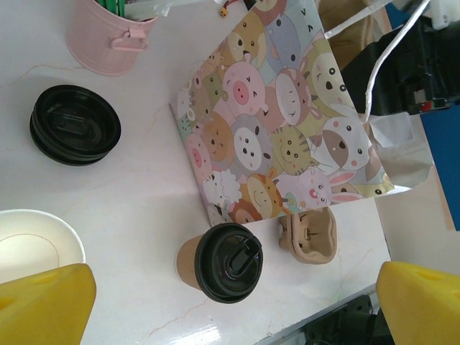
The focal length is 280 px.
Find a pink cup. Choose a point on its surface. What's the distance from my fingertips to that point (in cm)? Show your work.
Where the fingertips would meet: pixel (235, 277), depth ≈ 9.4 cm
Pink cup: pixel (106, 42), depth ≈ 33.4 cm
Forward = object depth − fingertip depth = 33.4 − 9.4 = 24.0 cm
Right of the fingertips ≈ -15.0 cm
Down from the fingertips ≈ -18.9 cm
Distance = √(forward² + right² + down²) = √(24.0² + (-15.0)² + (-18.9)²) = 34.0 cm
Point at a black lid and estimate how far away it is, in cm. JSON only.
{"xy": [75, 127], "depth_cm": 32.4}
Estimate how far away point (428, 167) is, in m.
0.29
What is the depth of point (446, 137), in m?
0.65
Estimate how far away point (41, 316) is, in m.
0.07
